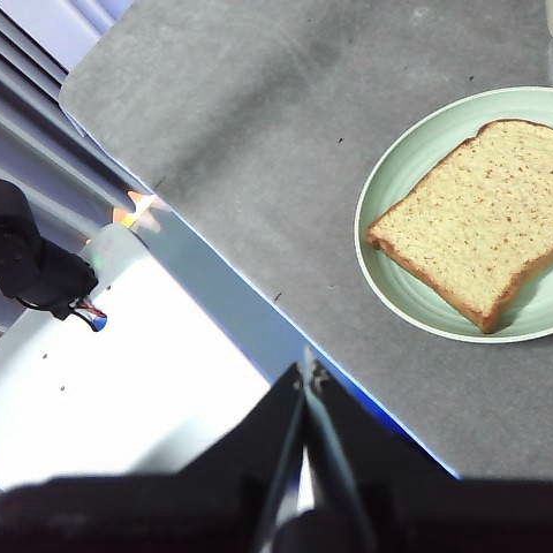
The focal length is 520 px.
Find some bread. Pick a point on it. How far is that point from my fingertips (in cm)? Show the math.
Where the fingertips would meet: pixel (307, 375), depth ≈ 13.4 cm
Bread: pixel (499, 210), depth ≈ 35.4 cm
Ahead = object depth - fingertip depth = 35.4 - 13.4 = 22.0 cm
Right of the fingertips ≈ 13.0 cm
Down from the fingertips ≈ -7.0 cm
Straight-line distance = √(ahead² + right² + down²) = √(22.0² + 13.0² + (-7.0)²) = 26.5 cm
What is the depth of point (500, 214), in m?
0.352
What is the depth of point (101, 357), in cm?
48.0
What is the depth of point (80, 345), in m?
0.497
